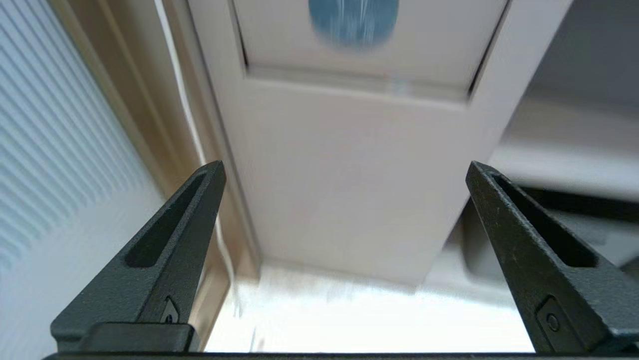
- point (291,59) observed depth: 16.8 inches
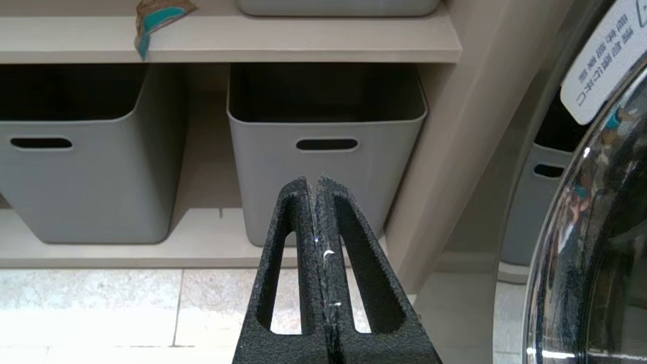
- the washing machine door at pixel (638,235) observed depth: 11.8 inches
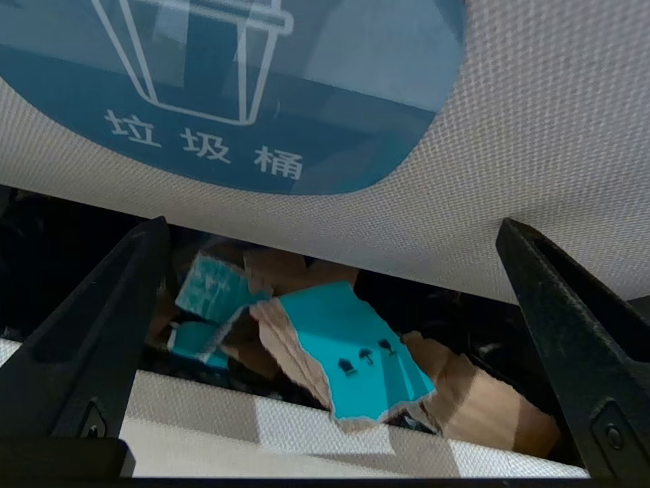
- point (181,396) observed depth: 6.1 inches
